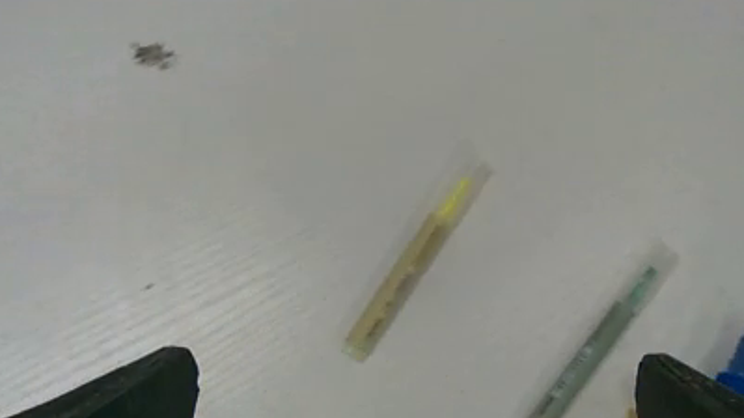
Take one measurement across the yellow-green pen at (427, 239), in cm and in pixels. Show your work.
Physical size ≈ 11.7 cm
Edge pixels: (349, 355), (478, 165)
Size in pixels = √((478 - 349)² + (355 - 165)²) = 230 px
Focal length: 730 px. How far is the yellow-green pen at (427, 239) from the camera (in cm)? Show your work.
Distance = focal length · physical size / size in pixels = 730 · 11.7 / 230 = 37.1 cm
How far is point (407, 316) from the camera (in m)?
0.357
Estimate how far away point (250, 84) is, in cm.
37.7
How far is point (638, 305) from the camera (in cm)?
36.5
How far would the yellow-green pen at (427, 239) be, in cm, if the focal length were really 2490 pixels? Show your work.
Distance = focal length · physical size / size in pixels = 2490 · 11.7 / 230 = 126.7 cm
